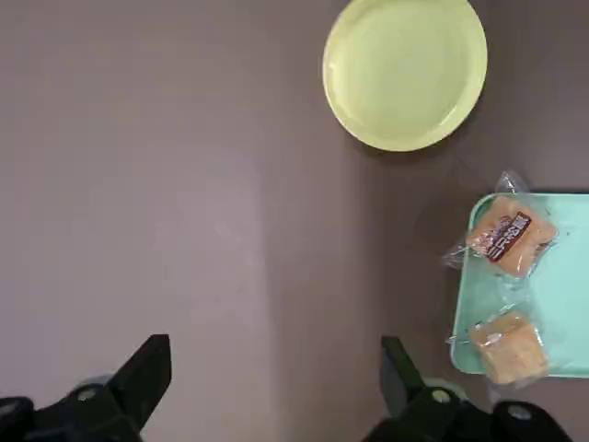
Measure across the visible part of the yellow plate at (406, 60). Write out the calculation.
True size ≈ 18.5 cm
Edge pixels: (323, 75), (484, 75)
Size in the image = 484 - 323 = 161 px
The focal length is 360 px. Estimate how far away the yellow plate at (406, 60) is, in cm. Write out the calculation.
Depth = focal length * true size / size in the image = 360 * 18.5 / 161 = 41.4 cm
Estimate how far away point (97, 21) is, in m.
0.425
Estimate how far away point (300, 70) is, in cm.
43.0
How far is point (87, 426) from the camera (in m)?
0.078
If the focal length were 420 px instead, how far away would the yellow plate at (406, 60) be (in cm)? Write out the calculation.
Depth = focal length * true size / size in the image = 420 * 18.5 / 161 = 48.3 cm
